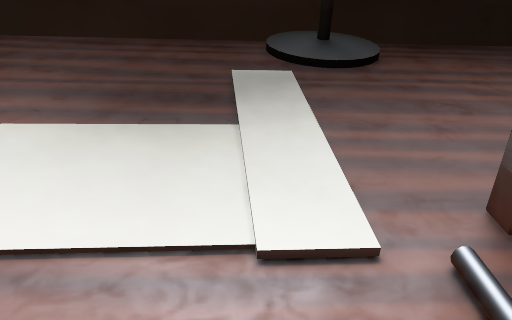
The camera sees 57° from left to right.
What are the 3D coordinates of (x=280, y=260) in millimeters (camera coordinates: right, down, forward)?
(16, 64, 298)

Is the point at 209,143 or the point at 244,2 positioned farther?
the point at 244,2

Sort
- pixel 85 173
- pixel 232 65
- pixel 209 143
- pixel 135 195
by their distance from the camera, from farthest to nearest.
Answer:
pixel 232 65, pixel 209 143, pixel 85 173, pixel 135 195

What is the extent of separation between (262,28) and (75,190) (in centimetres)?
131.2

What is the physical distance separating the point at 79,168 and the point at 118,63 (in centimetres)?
30.5

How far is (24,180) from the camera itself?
0.36m

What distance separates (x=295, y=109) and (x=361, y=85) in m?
0.15

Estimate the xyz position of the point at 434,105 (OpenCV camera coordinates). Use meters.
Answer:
(0.212, -0.065, 0.556)

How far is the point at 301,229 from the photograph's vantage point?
31.5 centimetres

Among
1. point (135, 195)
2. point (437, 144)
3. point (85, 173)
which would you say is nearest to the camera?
point (135, 195)

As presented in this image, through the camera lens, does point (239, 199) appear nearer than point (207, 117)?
Yes

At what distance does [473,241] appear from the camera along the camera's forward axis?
0.33m

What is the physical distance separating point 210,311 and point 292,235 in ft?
0.26

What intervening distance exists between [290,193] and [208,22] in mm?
1294

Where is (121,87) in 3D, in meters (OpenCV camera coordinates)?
(-0.162, -0.087, 0.563)

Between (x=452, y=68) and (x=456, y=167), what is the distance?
33.1 centimetres

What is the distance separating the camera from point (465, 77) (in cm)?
66.0

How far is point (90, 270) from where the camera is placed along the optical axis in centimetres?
28.2

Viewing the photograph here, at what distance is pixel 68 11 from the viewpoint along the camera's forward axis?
1488 millimetres

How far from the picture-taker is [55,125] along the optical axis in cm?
44.9

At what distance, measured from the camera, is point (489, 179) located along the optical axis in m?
0.40

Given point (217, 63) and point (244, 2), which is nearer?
point (217, 63)

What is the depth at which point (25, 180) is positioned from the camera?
359mm
